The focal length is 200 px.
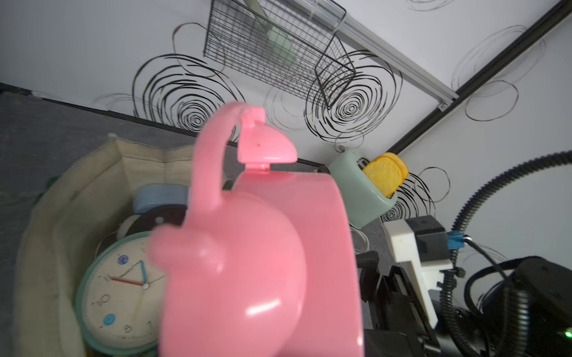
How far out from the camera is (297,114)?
669mm

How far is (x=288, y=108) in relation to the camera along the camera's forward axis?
651 millimetres

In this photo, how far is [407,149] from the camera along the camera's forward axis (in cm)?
82.6

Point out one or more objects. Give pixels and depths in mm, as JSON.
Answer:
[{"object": "alarm clock", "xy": [128, 303], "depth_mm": 229}]

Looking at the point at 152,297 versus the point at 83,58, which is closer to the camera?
the point at 152,297

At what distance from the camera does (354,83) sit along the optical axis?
0.614 metres

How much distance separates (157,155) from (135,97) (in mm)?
390

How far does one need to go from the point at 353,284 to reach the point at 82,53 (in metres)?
0.690

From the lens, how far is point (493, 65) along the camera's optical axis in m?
0.609

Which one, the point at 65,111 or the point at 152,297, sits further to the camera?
the point at 65,111

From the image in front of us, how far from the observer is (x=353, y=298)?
0.211ft

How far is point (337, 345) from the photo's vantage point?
59 millimetres

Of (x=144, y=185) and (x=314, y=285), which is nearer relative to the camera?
(x=314, y=285)

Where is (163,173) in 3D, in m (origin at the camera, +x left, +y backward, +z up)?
(0.193, -0.319, 0.011)

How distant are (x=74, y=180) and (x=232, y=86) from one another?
1.445 feet

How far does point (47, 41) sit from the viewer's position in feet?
1.409

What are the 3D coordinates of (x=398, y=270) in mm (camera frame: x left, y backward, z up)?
(-143, -250, -105)

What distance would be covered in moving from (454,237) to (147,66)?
0.669 meters
